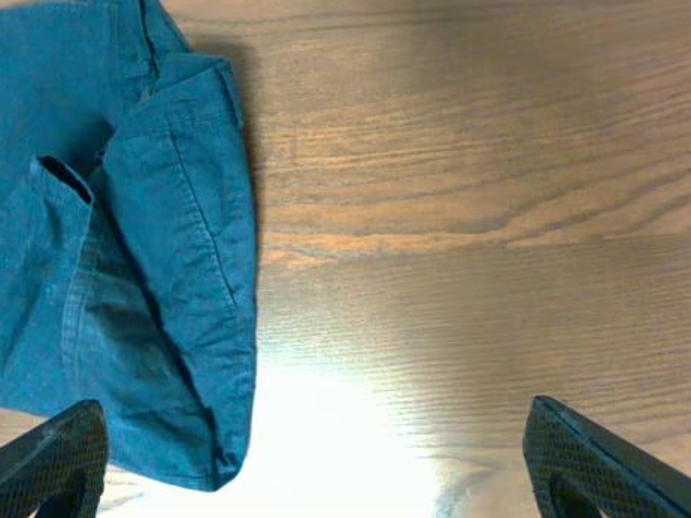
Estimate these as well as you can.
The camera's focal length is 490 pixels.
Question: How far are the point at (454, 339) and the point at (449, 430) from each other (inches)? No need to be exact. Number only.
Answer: 3

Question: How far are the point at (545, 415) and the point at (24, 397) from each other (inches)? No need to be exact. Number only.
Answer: 16

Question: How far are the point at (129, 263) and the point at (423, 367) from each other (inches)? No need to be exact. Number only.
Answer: 10

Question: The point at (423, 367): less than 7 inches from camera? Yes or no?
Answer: no

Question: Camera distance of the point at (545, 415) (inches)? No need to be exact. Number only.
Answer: 4

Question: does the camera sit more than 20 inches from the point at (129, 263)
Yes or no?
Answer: no

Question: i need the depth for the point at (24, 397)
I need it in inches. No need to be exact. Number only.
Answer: 15

